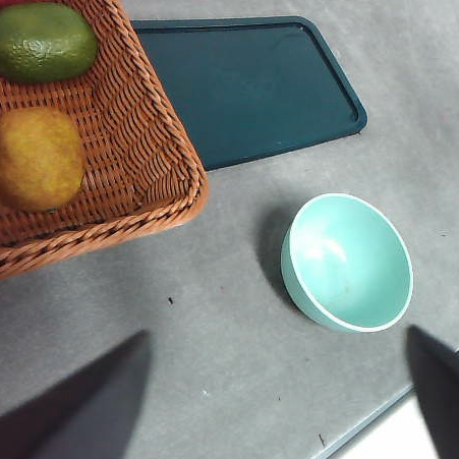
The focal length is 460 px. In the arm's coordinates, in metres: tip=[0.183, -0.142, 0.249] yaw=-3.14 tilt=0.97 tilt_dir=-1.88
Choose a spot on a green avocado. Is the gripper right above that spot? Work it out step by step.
Green avocado: at (39, 41)
Where the gripper would land: (139, 444)
Gap right in the image: about -0.119 m
Gap up in the image: about 0.243 m
Image right, in the arm's axes = (cos(yaw), sin(yaw)) = (cos(-3.14), sin(-3.14)) = (-1.000, -0.002)
Image up, in the arm's axes = (-sin(yaw), cos(yaw)) = (0.002, -1.000)
Move = gap right * image right + gap up * image up = -0.119 * (-1.000, -0.002) + 0.243 * (0.002, -1.000) = (0.119, -0.243) m
Target = tip + move = (0.183, -0.142) + (0.119, -0.243) = (0.302, -0.385) m
Distance to move = sqrt(0.119^2 + (-0.243)^2) = 0.271 m
Lined up (within 0.02 m)? 0.271 >= 0.02, so no
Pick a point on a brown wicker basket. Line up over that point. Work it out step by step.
Brown wicker basket: at (145, 183)
Where the gripper would land: (139, 444)
Gap right in the image: about -0.029 m
Gap up in the image: about 0.180 m
Image right, in the arm's axes = (cos(yaw), sin(yaw)) = (cos(-3.14), sin(-3.14)) = (-1.000, -0.002)
Image up, in the arm's axes = (-sin(yaw), cos(yaw)) = (0.002, -1.000)
Move = gap right * image right + gap up * image up = -0.029 * (-1.000, -0.002) + 0.180 * (0.002, -1.000) = (0.029, -0.180) m
Target = tip + move = (0.183, -0.142) + (0.029, -0.180) = (0.212, -0.322) m
Distance to move = sqrt(0.029^2 + (-0.180)^2) = 0.182 m
Lined up before moving (within 0.02 m)? 0.182 >= 0.02, so no
